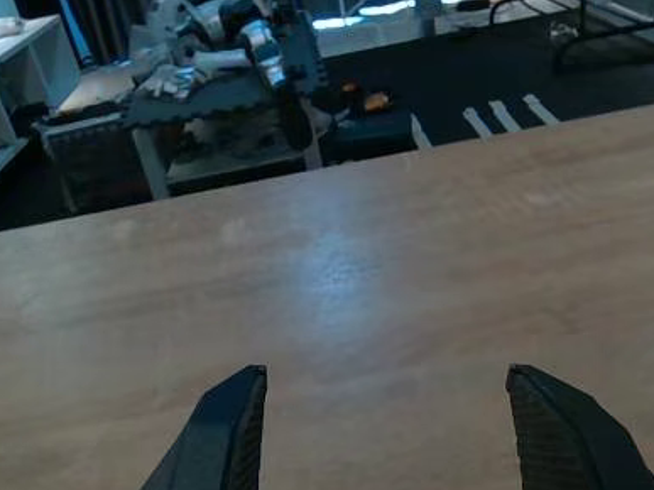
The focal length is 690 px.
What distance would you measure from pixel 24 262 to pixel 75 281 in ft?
0.189

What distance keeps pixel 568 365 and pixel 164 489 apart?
0.741 ft

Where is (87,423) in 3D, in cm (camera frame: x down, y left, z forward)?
(7.8, 10.4, 29.4)

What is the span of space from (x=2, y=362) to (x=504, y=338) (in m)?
0.248

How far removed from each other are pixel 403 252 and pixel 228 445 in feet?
0.974

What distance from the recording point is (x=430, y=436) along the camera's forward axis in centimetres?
24.6

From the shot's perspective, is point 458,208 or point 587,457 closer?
point 587,457

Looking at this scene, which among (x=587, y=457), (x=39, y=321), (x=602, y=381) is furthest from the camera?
(x=39, y=321)

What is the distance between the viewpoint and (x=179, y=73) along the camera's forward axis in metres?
1.772

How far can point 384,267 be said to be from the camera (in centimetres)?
35.9

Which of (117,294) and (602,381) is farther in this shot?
(117,294)

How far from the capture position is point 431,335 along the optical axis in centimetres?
30.2

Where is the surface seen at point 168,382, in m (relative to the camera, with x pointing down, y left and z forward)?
(0.062, 0.071, 0.307)

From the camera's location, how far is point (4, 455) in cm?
28.7

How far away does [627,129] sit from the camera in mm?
460

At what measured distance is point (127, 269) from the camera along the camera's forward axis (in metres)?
0.412

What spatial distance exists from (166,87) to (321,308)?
150.8 centimetres

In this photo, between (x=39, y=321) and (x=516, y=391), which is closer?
(x=516, y=391)

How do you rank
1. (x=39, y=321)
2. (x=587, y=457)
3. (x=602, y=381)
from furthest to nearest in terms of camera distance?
(x=39, y=321), (x=602, y=381), (x=587, y=457)

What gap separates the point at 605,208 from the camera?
37.4 cm

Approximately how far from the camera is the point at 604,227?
357 millimetres

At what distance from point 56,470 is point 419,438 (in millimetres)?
147

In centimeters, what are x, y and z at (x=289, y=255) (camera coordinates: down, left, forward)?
(0.7, 2.1, 38.9)
